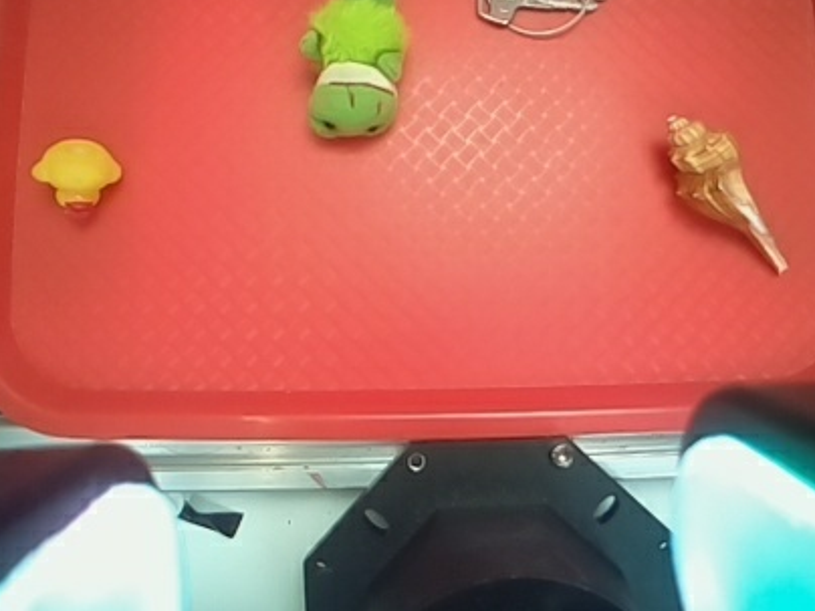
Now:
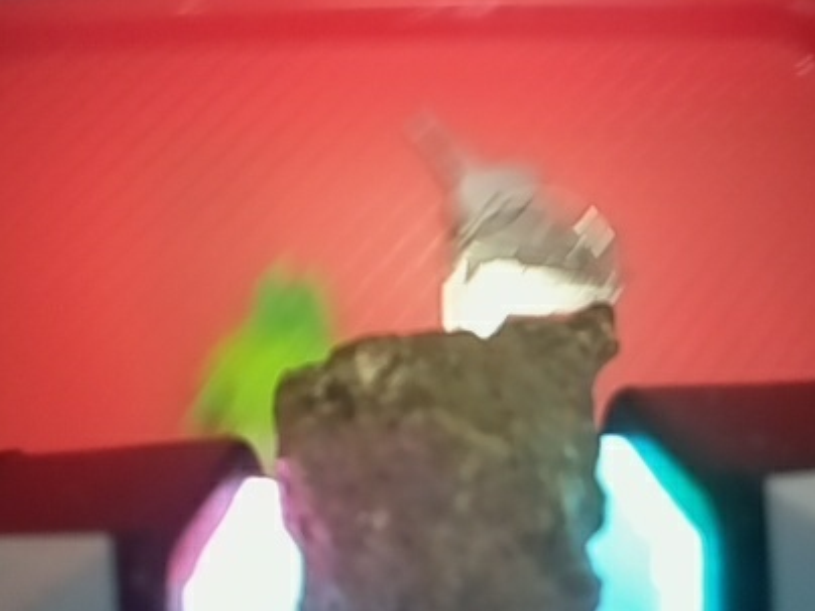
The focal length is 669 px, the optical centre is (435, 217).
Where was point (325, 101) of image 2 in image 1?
out of view
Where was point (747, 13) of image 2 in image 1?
out of view
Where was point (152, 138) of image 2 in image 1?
out of view
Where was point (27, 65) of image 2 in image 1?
out of view
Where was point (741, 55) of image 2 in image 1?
out of view
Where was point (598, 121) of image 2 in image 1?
out of view
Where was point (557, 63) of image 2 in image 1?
out of view
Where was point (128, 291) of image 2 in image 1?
out of view
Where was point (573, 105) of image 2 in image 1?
out of view
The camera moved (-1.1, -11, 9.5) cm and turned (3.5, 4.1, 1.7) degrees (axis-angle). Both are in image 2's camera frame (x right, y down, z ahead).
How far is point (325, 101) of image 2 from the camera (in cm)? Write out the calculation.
Match in image 1: out of view, so can't triangulate
Estimated depth ≈ 23.9 cm
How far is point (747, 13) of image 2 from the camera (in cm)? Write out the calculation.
Match in image 1: out of view, so can't triangulate
Estimated depth ≈ 25.1 cm
